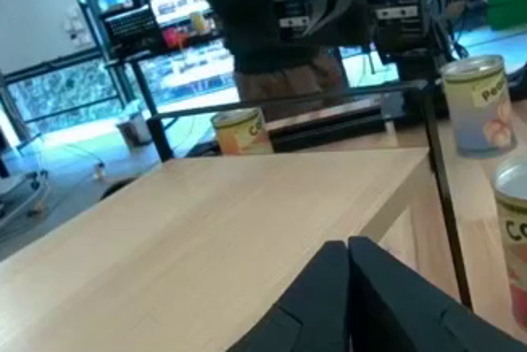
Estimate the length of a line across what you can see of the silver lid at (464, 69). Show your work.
Physical span ≈ 6.3 cm
Edges: (442, 73), (503, 63)
Apparent span = √((503 − 442)² + (73 − 63)²) = 62 px
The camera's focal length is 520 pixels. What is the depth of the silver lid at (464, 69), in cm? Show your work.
Depth = focal length × physical span / apparent span = 520 × 6.3 / 62 = 52.8 cm
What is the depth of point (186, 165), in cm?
35.1
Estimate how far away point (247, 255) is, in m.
0.209
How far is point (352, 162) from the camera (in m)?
0.270
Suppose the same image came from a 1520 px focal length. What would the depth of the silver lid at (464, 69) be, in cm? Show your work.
Depth = focal length × physical span / apparent span = 1520 × 6.3 / 62 = 154.5 cm
